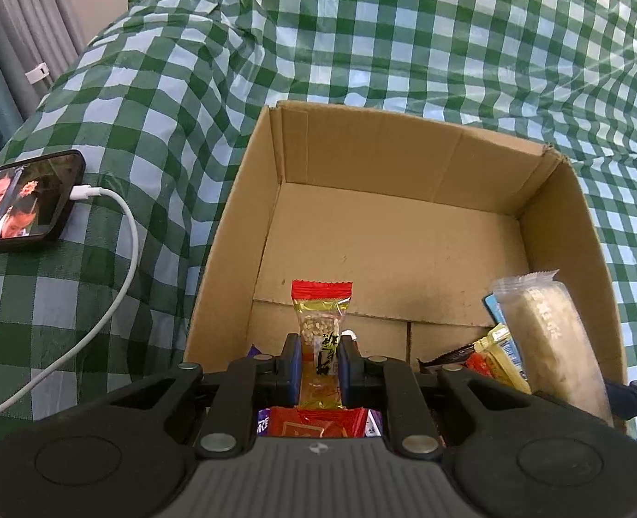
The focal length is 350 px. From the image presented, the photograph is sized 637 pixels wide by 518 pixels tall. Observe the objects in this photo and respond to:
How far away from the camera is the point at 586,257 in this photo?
216mm

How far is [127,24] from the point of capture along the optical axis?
0.309m

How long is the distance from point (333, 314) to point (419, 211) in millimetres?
218

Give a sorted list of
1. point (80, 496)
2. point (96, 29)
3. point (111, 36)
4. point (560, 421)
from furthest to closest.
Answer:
point (96, 29), point (111, 36), point (560, 421), point (80, 496)

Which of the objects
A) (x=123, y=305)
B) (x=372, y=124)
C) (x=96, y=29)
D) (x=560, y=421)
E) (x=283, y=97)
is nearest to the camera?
(x=560, y=421)

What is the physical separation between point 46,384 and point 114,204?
0.440 feet

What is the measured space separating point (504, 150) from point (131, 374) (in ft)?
1.158

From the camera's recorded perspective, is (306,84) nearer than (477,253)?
No

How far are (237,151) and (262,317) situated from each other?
0.772 ft

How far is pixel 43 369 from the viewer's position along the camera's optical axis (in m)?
0.145

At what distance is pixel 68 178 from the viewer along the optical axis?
178mm

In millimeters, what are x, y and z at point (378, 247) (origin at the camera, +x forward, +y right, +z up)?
(314, 55, 11)

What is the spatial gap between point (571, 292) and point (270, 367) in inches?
10.33

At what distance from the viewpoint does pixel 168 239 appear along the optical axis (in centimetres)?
28.9

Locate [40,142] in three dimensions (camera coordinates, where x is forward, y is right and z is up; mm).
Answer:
(205, -233, 97)

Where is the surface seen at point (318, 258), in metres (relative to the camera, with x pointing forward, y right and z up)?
(0.306, 0.000, 0.000)

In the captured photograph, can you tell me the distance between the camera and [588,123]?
17.35 inches

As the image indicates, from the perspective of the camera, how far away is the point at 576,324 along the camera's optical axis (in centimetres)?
14.8

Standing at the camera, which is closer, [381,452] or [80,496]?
[80,496]

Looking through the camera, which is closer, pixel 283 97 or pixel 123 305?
pixel 123 305

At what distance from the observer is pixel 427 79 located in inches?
18.30

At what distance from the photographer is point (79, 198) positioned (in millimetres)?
178

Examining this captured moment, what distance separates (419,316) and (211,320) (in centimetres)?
17.5
